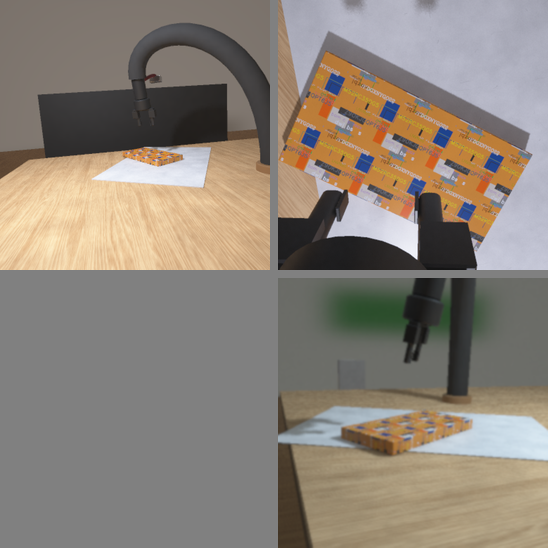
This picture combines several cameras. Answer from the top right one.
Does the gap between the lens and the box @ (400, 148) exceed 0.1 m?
Yes.
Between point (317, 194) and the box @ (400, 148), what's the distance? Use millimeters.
114 mm.
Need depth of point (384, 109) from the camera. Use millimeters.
279 mm.
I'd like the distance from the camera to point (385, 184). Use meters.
0.292 m.
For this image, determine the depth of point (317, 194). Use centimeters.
31.8 cm.
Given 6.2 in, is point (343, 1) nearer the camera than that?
No.
